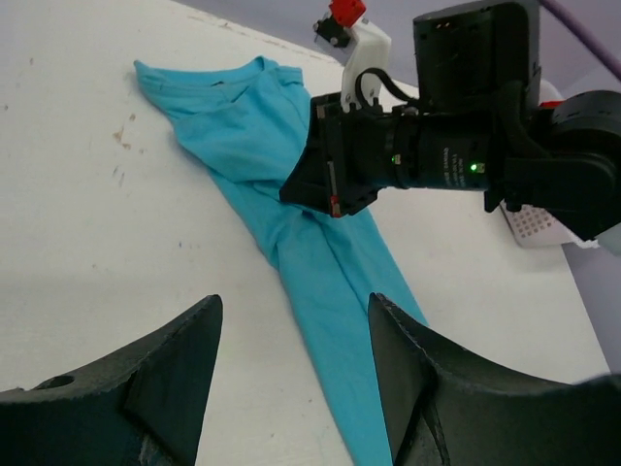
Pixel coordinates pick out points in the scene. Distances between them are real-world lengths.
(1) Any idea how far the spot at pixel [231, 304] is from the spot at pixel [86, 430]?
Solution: 12.8 in.
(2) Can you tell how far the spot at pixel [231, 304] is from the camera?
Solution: 14.9 in.
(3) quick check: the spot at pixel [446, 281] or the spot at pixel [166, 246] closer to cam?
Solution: The spot at pixel [166, 246].
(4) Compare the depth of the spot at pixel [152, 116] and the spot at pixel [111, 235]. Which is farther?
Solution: The spot at pixel [152, 116].
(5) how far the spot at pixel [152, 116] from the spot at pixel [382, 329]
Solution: 15.5 in.
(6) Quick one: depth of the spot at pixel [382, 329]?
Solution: 4.9 in.
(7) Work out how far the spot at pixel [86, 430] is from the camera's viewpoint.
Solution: 2.3 in.
